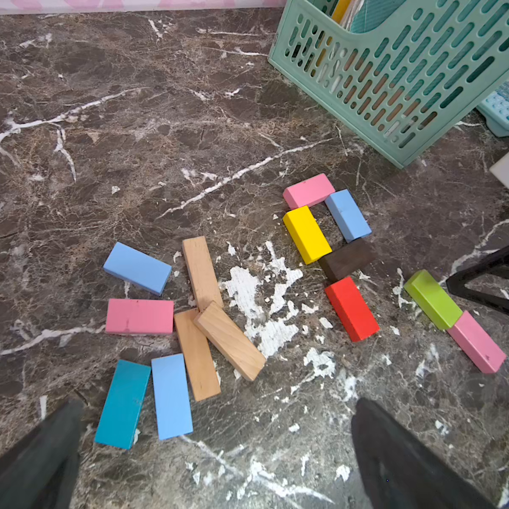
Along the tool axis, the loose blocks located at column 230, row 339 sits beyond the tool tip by 14 centimeters.
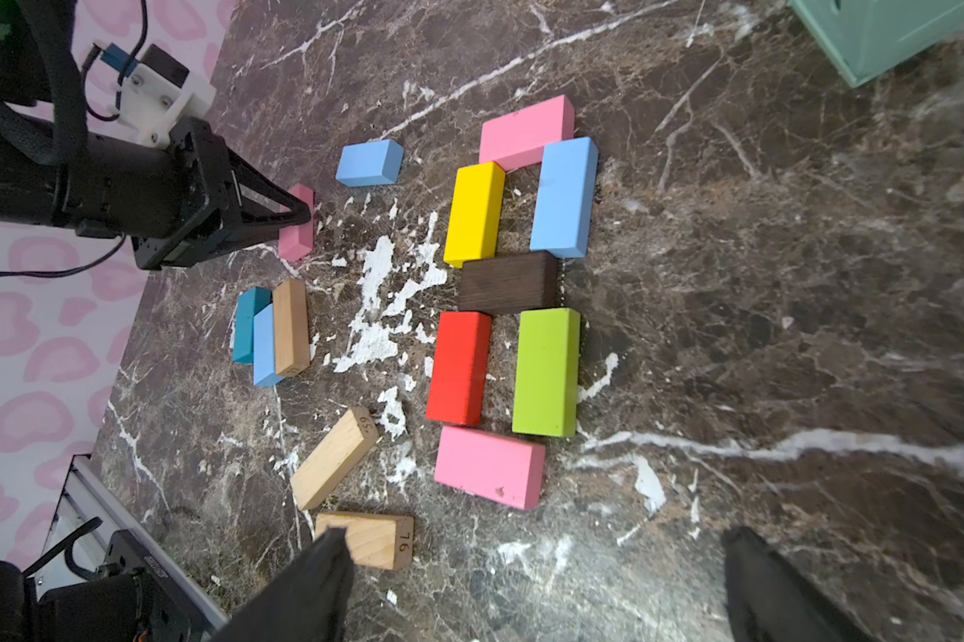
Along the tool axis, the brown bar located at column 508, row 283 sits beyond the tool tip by 16 centimeters.
